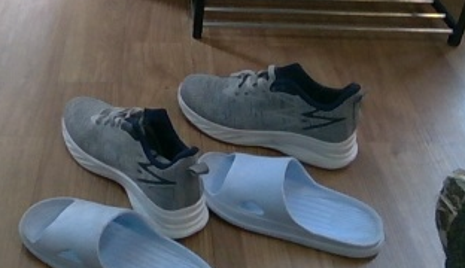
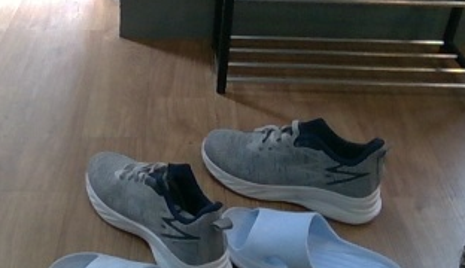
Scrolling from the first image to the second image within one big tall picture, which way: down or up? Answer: up
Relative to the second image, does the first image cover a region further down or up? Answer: down
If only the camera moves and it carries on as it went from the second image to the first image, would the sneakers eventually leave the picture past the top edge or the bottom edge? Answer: the top edge
